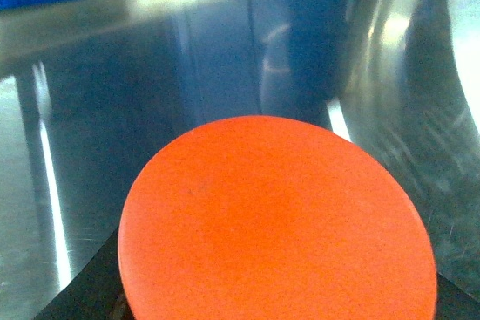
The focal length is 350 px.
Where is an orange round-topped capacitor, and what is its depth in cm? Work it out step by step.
Location: (260, 217)
Edges: (122, 217), (418, 217)
Apparent span = 418 − 122 = 296 px
Physical span ≈ 5.4 cm
Depth = focal length × physical span / apparent span = 350 × 5.4 / 296 = 6.4 cm
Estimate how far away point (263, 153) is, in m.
0.066
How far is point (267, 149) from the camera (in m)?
0.066
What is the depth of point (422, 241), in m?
0.061
